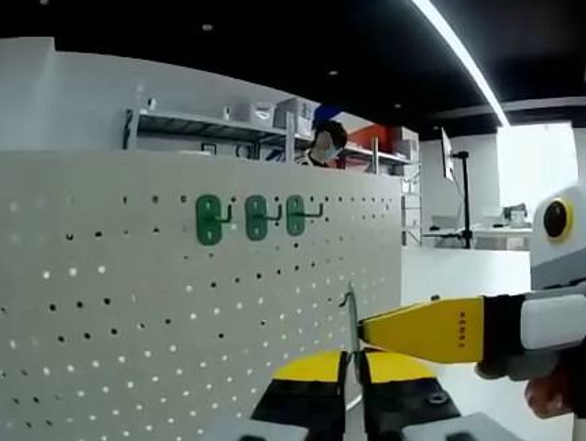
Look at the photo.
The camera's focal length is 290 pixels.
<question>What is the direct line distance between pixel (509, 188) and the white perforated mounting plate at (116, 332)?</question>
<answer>About 5.81 m</answer>
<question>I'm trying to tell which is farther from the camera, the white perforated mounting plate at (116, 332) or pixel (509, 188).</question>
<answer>Pixel (509, 188)</answer>
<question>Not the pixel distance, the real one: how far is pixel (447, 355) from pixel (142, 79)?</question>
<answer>About 3.05 m</answer>
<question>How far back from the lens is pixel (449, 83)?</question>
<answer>About 3.38 m</answer>
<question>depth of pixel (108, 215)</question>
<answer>About 0.19 m</answer>
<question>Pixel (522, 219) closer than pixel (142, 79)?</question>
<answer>Nope</answer>
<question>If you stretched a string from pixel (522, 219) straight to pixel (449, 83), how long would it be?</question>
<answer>About 2.22 m</answer>
